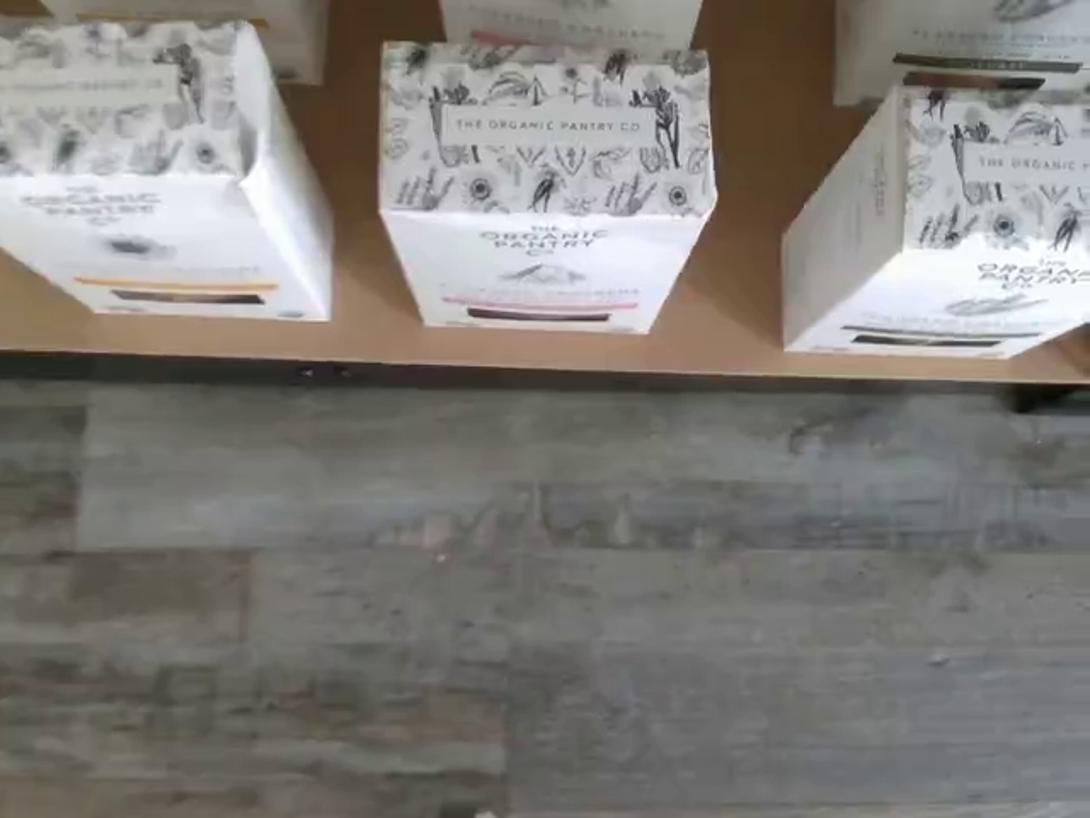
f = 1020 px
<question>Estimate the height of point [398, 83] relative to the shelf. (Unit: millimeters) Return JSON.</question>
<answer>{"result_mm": 184}</answer>
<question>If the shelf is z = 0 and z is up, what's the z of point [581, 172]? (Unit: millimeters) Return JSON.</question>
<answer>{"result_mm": 184}</answer>
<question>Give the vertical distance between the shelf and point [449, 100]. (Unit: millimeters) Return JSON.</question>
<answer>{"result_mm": 184}</answer>
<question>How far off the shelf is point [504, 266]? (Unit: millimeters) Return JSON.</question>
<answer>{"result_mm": 126}</answer>
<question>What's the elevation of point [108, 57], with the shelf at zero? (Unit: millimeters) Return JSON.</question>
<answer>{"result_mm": 182}</answer>
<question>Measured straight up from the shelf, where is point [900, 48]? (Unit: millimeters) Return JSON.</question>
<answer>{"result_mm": 69}</answer>
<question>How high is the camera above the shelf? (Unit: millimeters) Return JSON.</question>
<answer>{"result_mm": 537}</answer>
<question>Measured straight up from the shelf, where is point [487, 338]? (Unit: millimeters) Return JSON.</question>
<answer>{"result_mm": 0}</answer>
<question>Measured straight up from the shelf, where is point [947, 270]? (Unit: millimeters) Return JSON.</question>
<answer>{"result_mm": 162}</answer>
